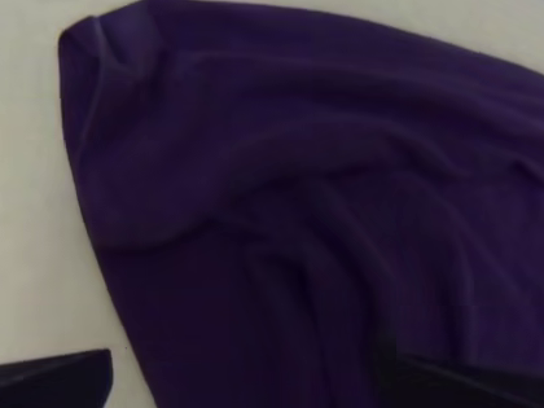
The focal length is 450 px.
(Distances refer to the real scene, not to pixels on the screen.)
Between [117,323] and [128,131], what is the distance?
0.088 meters

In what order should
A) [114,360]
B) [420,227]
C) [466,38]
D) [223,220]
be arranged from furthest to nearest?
[466,38]
[420,227]
[223,220]
[114,360]

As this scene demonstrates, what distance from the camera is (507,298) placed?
260mm

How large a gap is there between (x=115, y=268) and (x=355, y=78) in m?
0.165

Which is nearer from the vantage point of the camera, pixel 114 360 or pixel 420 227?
pixel 114 360

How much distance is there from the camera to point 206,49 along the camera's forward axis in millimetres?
226

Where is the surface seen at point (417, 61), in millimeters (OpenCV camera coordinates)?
(99, -97, 281)

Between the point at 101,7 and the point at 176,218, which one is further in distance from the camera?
the point at 101,7

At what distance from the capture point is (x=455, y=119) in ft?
0.890

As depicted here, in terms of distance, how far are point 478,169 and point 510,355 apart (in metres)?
0.125

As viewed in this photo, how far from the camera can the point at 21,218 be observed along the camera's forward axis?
0.594 ft

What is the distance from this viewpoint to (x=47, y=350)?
0.560 ft

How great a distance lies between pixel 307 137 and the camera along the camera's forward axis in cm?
22.4

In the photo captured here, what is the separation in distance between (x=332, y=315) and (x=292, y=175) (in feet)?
0.233

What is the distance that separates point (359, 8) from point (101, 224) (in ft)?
0.740

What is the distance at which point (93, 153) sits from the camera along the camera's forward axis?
192mm

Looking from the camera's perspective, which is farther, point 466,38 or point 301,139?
point 466,38

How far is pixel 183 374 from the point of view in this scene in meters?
0.186

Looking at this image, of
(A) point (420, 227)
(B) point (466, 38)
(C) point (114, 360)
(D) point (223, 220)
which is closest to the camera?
(C) point (114, 360)

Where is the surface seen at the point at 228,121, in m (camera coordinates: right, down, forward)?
(-0.021, -0.041, 0.216)

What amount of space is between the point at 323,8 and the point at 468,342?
0.747ft

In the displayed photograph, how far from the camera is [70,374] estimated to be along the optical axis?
0.077m

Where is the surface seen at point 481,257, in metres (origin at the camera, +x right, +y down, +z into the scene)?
(0.131, 0.030, 0.256)
